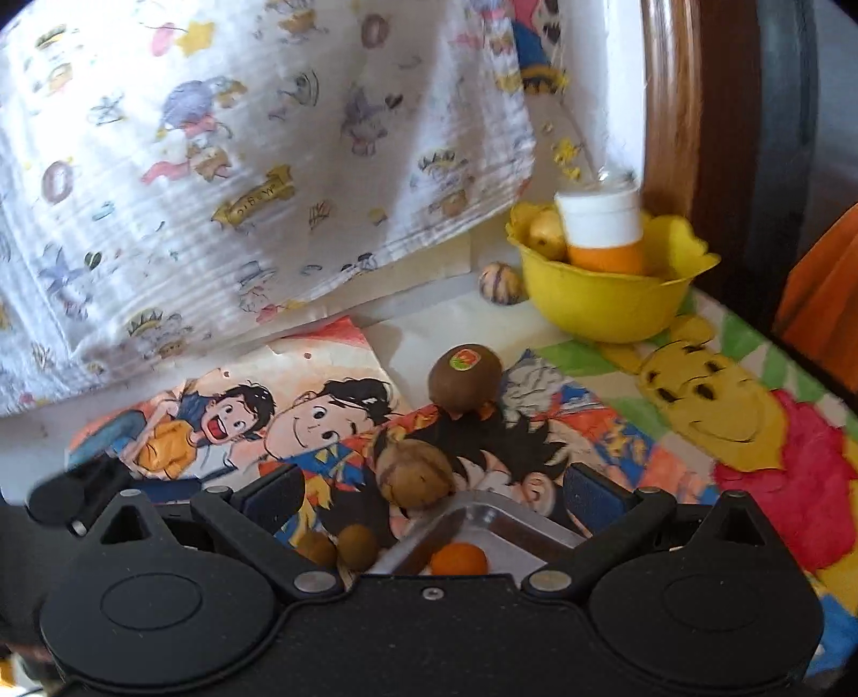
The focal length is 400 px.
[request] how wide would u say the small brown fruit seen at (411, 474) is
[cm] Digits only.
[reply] 4.9
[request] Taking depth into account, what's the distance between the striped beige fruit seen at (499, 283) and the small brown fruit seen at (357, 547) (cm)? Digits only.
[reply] 31.5
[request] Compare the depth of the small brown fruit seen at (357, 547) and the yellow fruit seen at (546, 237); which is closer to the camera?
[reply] small brown fruit
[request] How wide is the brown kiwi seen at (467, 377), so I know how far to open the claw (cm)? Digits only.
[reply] 5.8
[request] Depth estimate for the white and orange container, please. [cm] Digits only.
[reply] 31.7
